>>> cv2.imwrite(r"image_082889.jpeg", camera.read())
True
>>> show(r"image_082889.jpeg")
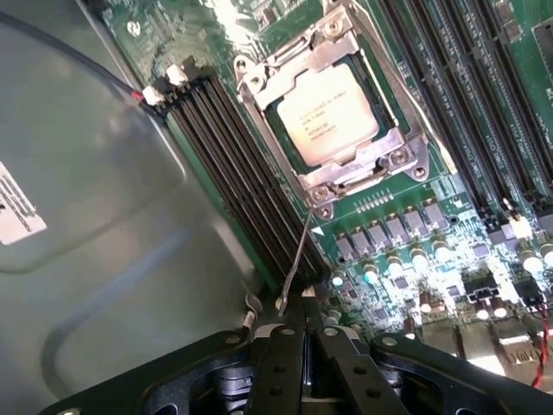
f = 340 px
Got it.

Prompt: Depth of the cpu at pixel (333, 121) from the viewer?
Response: ~6.7 inches.

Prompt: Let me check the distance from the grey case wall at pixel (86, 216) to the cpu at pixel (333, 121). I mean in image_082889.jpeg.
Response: ~4.9 inches.

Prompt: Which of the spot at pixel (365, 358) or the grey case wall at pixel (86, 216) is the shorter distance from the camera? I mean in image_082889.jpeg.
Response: The spot at pixel (365, 358).

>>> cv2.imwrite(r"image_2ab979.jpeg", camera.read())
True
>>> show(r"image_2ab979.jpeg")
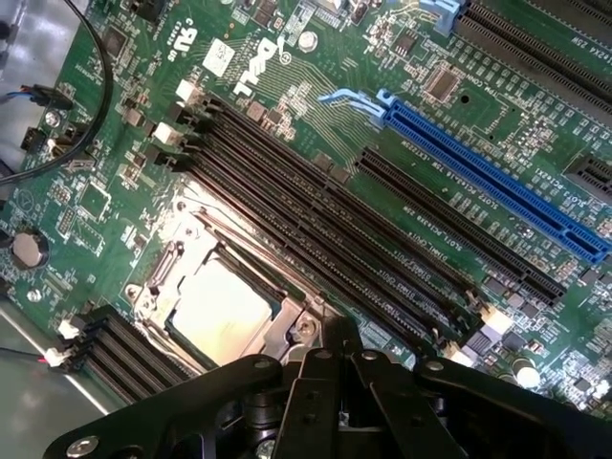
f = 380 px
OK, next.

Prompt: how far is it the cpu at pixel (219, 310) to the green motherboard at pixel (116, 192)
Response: ~3.2 inches.

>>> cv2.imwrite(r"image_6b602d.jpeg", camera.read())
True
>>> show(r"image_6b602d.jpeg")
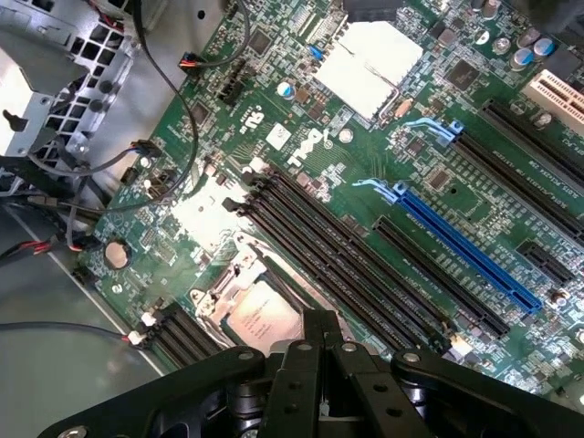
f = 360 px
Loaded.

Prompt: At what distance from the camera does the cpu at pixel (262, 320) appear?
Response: ~9.1 inches.

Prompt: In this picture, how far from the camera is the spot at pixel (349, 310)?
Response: ~8.7 inches.

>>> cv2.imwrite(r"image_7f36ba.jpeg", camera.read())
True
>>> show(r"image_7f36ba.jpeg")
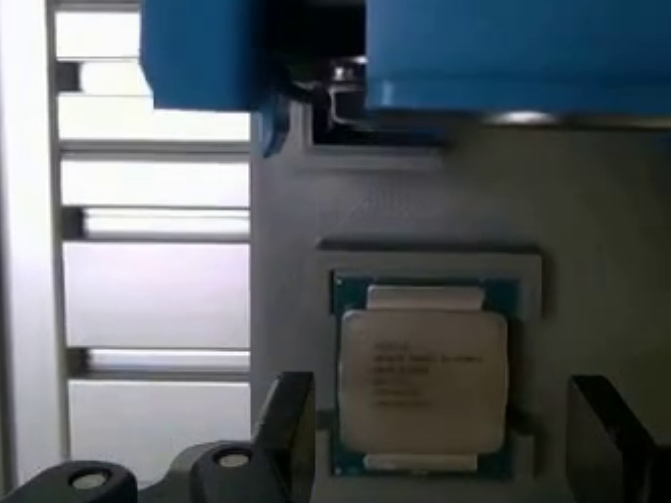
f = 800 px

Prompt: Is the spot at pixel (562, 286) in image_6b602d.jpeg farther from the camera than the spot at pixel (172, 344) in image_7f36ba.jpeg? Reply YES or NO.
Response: NO.

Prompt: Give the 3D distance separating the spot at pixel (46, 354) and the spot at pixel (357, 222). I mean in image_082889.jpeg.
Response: ~6.1 inches.

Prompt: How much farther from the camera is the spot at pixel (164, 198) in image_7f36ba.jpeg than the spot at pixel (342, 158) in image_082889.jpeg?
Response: 1.6 inches.

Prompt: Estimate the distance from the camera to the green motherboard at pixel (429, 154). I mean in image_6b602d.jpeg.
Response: ~7.7 inches.

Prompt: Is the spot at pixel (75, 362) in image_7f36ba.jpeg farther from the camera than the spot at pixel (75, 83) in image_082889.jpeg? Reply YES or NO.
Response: YES.

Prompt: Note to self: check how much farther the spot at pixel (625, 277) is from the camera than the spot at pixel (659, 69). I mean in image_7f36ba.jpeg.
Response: ~6.3 inches.

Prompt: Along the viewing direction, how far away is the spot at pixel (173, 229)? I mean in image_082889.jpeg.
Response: ~7.4 inches.

